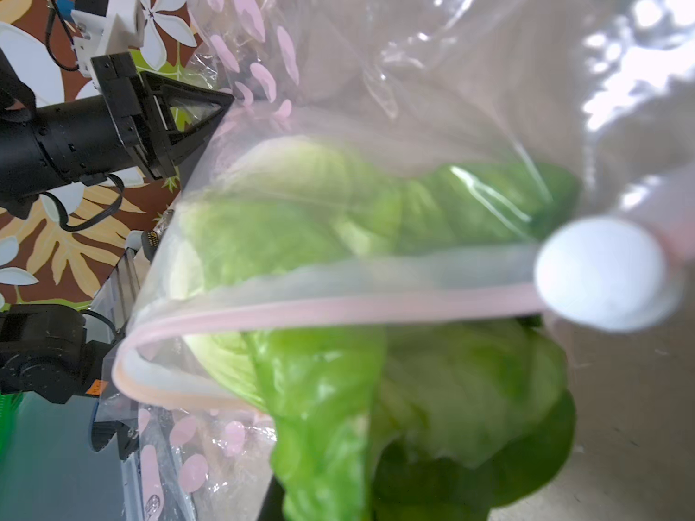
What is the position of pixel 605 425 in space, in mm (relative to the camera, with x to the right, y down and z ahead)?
(126, 76, 170)

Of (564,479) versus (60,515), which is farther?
(60,515)

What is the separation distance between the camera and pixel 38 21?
0.403 meters

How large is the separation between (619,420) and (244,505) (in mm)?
259

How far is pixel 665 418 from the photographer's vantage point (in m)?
0.162

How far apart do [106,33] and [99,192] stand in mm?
407

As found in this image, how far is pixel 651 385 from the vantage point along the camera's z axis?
0.552 feet

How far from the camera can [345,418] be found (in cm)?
6.7

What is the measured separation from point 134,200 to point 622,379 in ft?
2.344

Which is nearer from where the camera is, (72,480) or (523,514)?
(523,514)

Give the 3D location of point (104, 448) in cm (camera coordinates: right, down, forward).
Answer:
(-32.3, 23.3, 37.7)

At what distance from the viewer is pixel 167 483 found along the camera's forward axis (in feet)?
0.967

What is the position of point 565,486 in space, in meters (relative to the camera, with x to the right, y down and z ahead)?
(0.107, 0.104, 0.167)

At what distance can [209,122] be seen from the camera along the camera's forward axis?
0.269 meters

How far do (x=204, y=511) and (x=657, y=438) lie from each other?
0.320 metres

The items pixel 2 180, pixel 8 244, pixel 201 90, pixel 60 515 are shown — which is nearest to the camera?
pixel 2 180

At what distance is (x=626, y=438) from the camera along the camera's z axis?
0.541 ft

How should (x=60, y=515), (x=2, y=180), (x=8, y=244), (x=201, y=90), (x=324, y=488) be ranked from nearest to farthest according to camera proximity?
(x=324, y=488)
(x=2, y=180)
(x=201, y=90)
(x=60, y=515)
(x=8, y=244)

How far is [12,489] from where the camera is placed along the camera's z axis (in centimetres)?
46.6

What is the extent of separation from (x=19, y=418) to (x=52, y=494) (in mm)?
305

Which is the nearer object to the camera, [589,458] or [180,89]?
[589,458]

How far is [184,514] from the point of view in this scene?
10.76 inches

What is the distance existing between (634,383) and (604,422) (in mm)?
23
